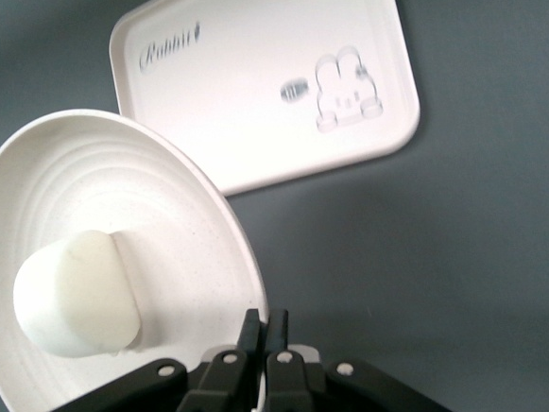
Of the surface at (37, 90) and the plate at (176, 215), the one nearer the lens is the plate at (176, 215).
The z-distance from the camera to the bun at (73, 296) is 16 centimetres.
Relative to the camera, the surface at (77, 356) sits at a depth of 17 centimetres.
